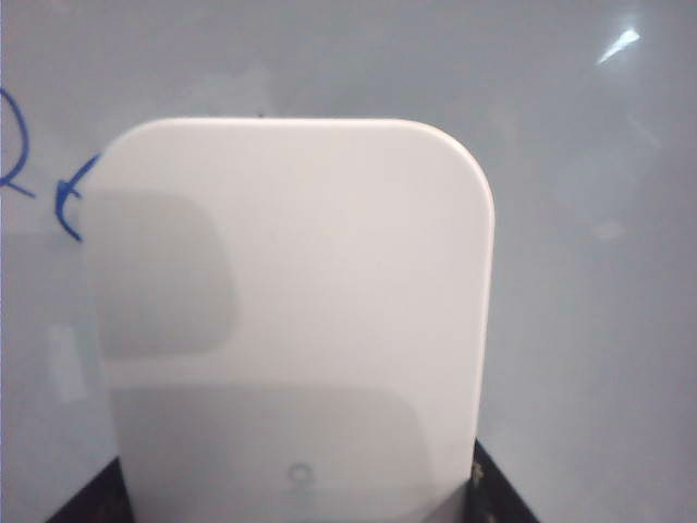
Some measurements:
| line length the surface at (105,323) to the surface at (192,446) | 3 centimetres. |
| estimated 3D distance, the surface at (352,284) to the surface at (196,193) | 3 centimetres. |
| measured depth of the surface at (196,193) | 8 centimetres. |
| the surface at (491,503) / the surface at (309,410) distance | 3 centimetres. |
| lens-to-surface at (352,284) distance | 8 centimetres. |
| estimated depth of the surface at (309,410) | 9 centimetres. |
